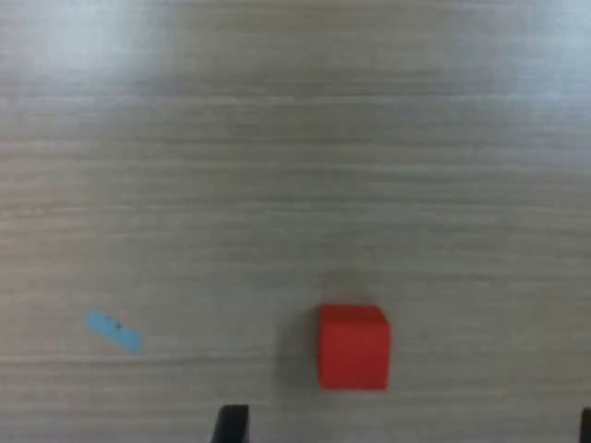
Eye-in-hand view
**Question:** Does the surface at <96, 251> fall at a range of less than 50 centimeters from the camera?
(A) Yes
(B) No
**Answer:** A

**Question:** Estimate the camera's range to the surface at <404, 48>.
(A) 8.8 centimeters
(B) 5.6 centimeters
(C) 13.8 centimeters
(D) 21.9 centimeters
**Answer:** D

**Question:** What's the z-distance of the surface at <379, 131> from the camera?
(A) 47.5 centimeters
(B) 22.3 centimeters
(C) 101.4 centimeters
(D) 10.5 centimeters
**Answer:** B

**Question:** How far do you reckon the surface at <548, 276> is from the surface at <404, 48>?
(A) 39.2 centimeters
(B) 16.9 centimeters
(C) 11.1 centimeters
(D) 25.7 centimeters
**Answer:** C

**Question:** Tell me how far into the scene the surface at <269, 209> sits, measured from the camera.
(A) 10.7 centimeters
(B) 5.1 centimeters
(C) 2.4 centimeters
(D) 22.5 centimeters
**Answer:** D

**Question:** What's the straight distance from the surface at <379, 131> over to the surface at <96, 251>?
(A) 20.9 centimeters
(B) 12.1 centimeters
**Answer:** B

